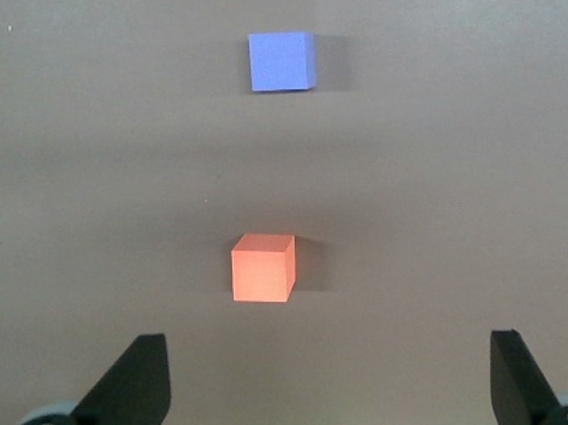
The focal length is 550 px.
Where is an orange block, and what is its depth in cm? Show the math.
Location: (264, 259)
Opposite edges: (264, 234), (264, 301)
Apparent span = 301 − 234 = 67 px
Real span ≈ 7.7 cm
Depth = focal length × real span ÷ apparent span = 550 × 7.7 ÷ 67 = 63.2 cm
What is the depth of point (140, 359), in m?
0.138
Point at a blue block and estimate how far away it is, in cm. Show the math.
Location: (282, 58)
Opposite edges: (251, 62), (315, 62)
Apparent span = 315 − 251 = 64 px
Real span ≈ 6.8 cm
Depth = focal length × real span ÷ apparent span = 550 × 6.8 ÷ 64 = 58.4 cm
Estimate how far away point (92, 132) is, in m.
0.668
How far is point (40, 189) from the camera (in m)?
0.686
